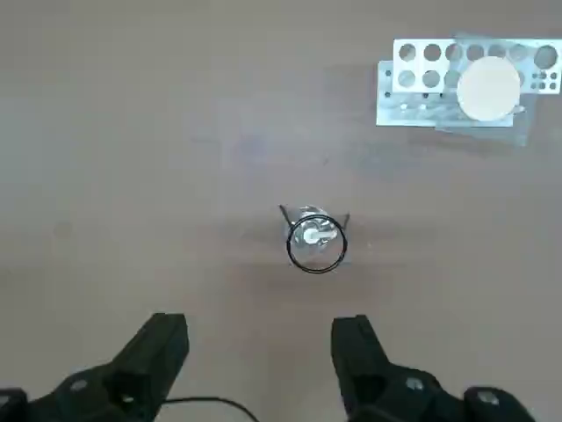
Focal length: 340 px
The depth of the tripod near column 317, row 238 is 48 cm.
Measured from the camera, the white test tube rack near column 414, row 79 is 45 cm away.
As far as I can tell, pixel column 323, row 214 is 58 cm from the camera.
Pixel column 327, row 317 is at a depth of 60 cm.
Looking through the camera, pixel column 418, row 137 is about 56 cm away.
